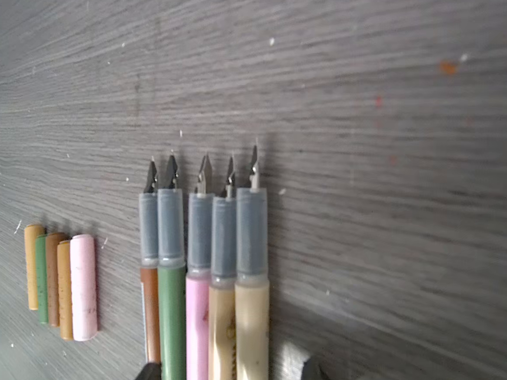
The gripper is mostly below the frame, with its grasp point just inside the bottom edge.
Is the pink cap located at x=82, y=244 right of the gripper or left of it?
Left, no doubt.
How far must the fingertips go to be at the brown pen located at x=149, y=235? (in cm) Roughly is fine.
It's 6 cm.
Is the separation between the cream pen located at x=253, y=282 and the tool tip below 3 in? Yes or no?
Yes
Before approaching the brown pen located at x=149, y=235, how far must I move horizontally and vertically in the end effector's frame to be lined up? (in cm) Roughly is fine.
Move the gripper 4 cm to the left and 2 cm up.
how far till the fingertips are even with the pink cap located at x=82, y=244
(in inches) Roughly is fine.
Approximately 3 in.
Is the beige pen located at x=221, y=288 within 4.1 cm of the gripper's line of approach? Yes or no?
Yes
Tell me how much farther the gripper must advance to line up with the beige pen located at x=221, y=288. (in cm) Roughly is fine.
2 cm more.
